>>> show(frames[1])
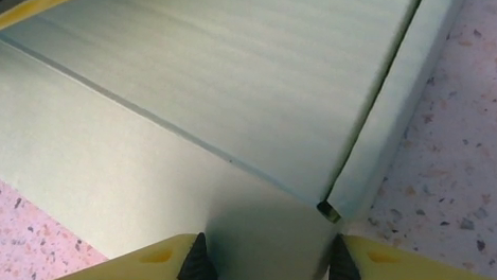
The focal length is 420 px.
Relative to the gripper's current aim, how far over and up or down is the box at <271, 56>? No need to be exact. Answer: right 0cm, up 4cm
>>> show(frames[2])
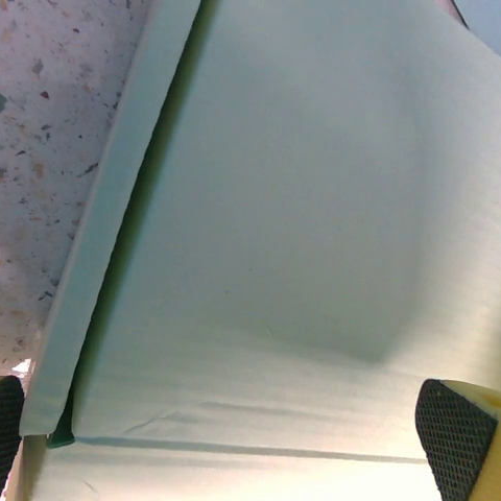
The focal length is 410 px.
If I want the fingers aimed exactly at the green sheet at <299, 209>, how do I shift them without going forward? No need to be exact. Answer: right 2cm, up 3cm
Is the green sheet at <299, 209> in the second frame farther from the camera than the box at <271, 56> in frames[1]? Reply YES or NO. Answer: YES
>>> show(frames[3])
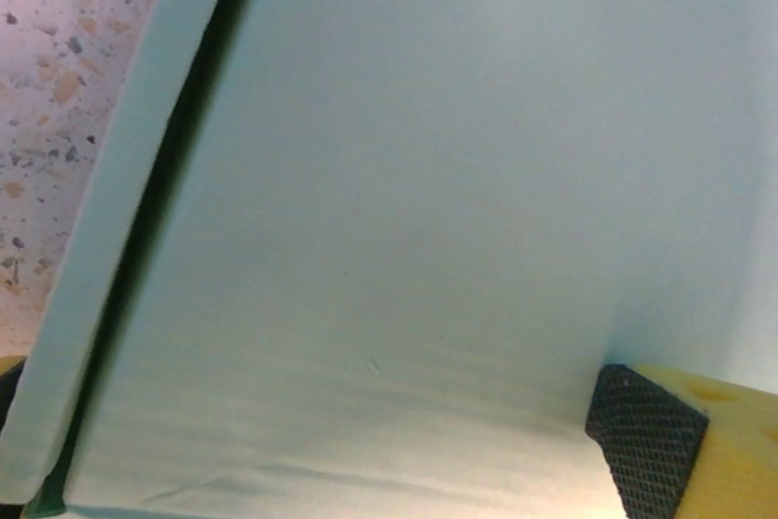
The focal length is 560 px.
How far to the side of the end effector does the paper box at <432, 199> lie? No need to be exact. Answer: right 2cm
